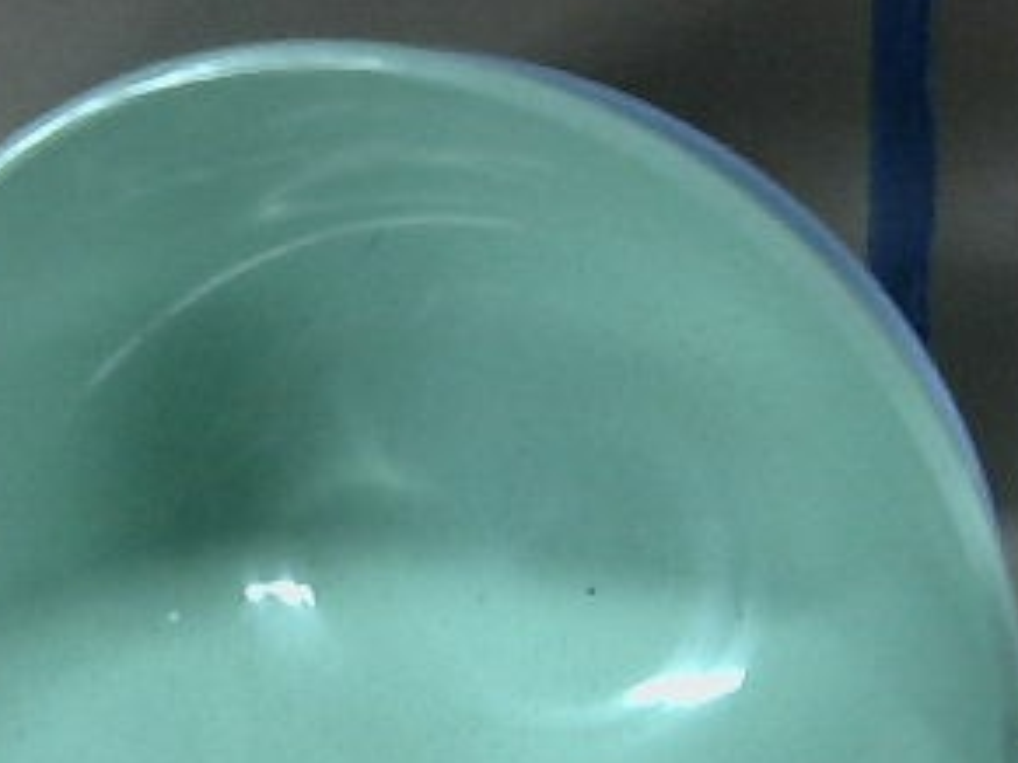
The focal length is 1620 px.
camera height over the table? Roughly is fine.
The camera is at 10 inches.

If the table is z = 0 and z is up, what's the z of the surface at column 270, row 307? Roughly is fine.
Its height is 1 inch.

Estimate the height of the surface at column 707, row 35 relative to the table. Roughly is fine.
It's 0 inches up.

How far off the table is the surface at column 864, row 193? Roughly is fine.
Its height is 0 inches.

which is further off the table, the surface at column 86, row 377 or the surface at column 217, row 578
It's the surface at column 86, row 377.

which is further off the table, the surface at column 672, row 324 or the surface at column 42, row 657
The surface at column 42, row 657 is higher.

